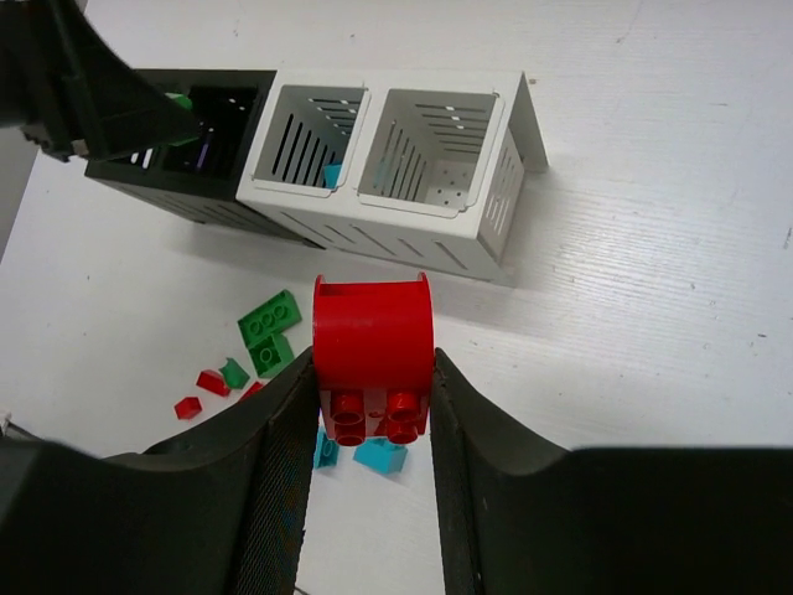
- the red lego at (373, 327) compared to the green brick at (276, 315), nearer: the red lego
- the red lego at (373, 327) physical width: 3.2 centimetres
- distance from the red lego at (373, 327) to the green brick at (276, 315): 36.3 centimetres
